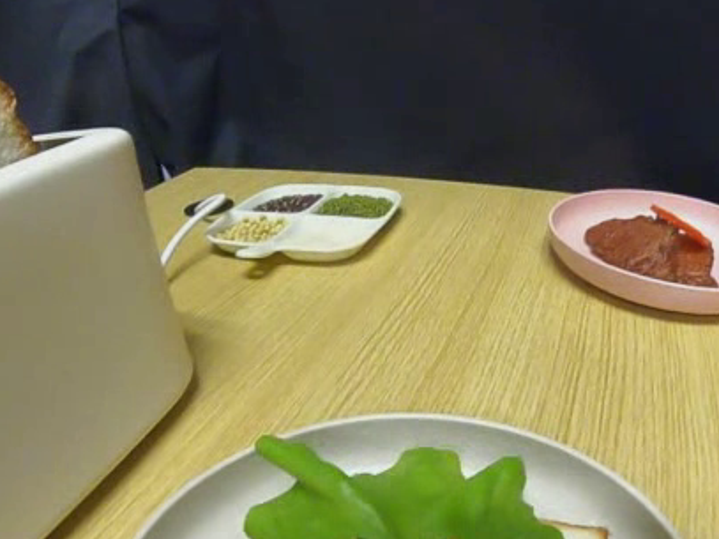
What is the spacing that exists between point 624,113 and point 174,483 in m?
0.669

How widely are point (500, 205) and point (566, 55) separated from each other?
0.851 feet

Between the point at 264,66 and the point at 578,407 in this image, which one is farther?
the point at 264,66

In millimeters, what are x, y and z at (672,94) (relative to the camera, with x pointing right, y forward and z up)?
(371, 600, 253)

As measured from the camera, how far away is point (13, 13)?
748 mm

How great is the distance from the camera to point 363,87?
82.4cm

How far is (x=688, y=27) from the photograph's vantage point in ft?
1.797

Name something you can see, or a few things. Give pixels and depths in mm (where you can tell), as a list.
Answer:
- wooden table (391, 336): 371 mm
- lettuce (417, 513)

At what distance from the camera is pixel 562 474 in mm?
212

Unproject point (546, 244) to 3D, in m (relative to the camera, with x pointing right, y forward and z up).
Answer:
(0.166, 0.498, 0.027)

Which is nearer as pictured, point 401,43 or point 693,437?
point 693,437

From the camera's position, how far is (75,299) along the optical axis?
0.743 ft

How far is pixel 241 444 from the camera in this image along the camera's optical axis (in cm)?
28.1

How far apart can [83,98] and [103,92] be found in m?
0.037

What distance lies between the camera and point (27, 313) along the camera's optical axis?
202 mm

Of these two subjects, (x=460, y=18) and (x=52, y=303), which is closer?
(x=52, y=303)

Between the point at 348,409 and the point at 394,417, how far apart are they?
0.072 meters

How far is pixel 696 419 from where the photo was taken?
26.6 cm
